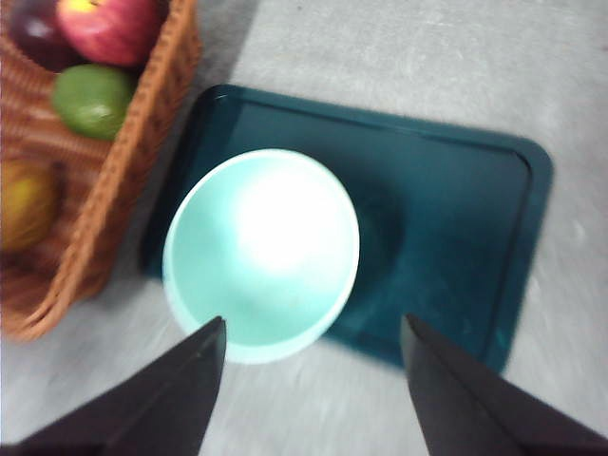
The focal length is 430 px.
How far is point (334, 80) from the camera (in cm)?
32.8
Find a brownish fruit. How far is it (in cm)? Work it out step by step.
Pixel: (24, 202)
Edges: (29, 247), (31, 162)
Size in pixels = sqrt((31 - 29)**2 + (247 - 162)**2) = 85 px
Real size ~ 6.6 cm
Depth = focal length * real size / size in pixels = 430 * 6.6 / 85 = 33.4 cm
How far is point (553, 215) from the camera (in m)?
0.268
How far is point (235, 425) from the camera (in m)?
0.289
